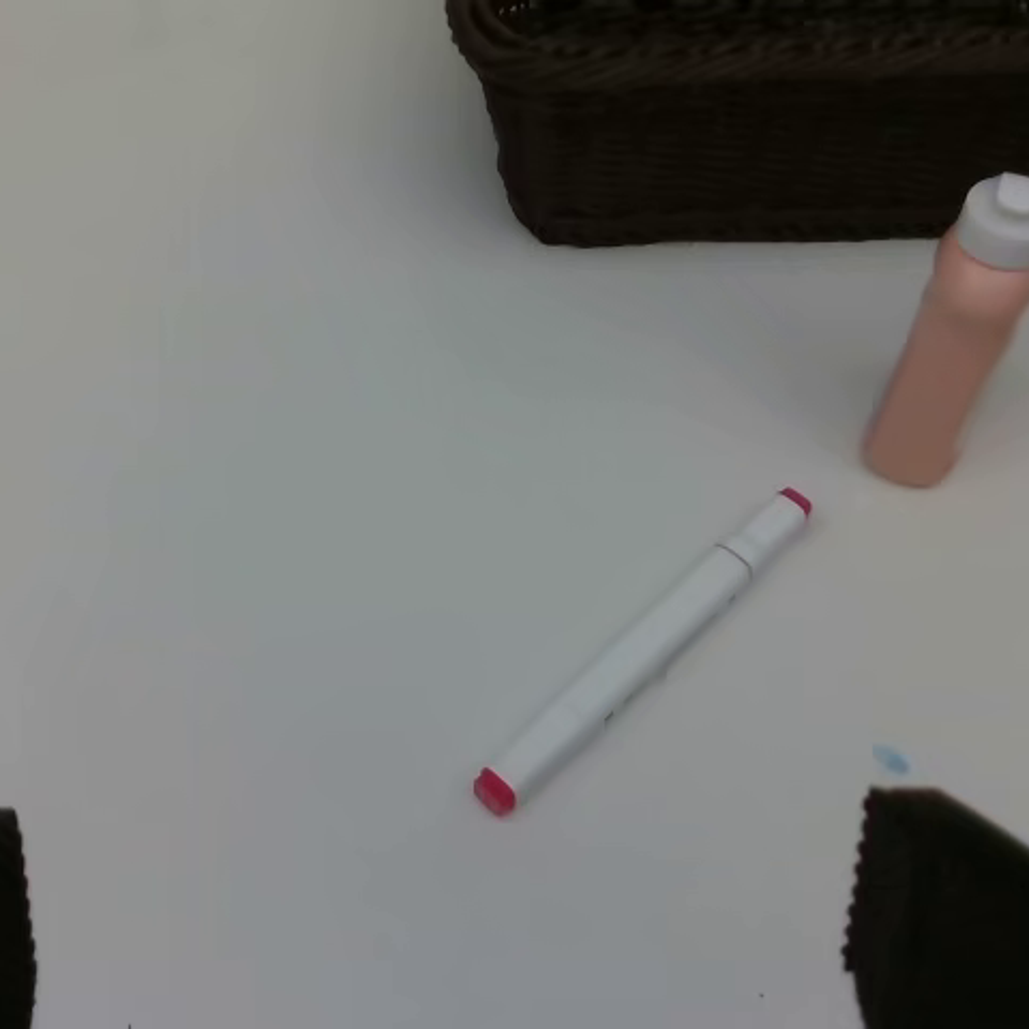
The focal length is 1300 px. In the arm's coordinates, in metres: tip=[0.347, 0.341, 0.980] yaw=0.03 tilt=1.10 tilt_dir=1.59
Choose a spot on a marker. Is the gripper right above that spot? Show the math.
Marker: at (644, 650)
Where the gripper would land: below the image
Offset right in the image ~ 0.075 m
Offset up in the image ~ 0.161 m
Image right, in the arm's axes = (cos(yaw), sin(yaw)) = (cos(0.03), sin(0.03)) = (1.000, 0.030)
Image up, in the arm's axes = (-sin(yaw), cos(yaw)) = (-0.030, 1.000)
Move = offset right * image right + offset up * image up = 0.075 * (1.000, 0.030) + 0.161 * (-0.030, 1.000) = (0.070, 0.163) m
Goal = tip + move = (0.347, 0.341) + (0.070, 0.163) = (0.417, 0.504) m
Distance to move = sqrt(0.070**2 + 0.163**2) = 0.177 m
Lined up (within 0.02 m)? 0.177 >= 0.02, so no
